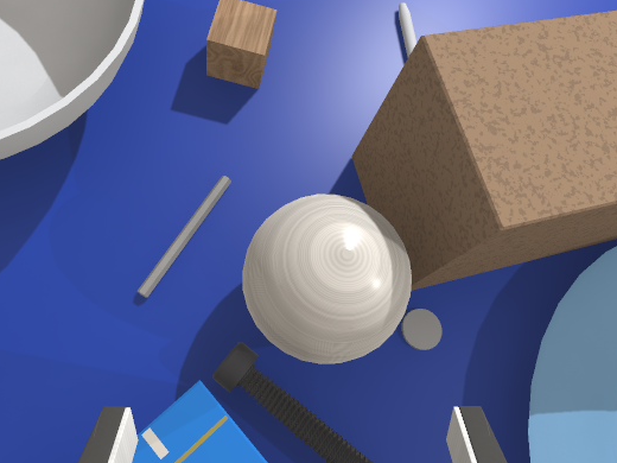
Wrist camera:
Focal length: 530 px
> Give me the depth of the bolt seen at (298, 419). Measure in inches. Return JSON.
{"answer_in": 8.4}
> Depth of the box seen at (574, 132) from the viewer (inches)? Return JSON.
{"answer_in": 7.2}
> The block seen at (240, 42) or the ball seen at (326, 279), which one's closer? Return JSON.
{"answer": "ball"}
> Which is nearer in depth, the point at (390, 309) or the point at (120, 243)? Return JSON.
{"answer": "point at (390, 309)"}
> At what distance from the camera does the coin seen at (421, 329) appear (inches)? Return JSON.
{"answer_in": 9.7}
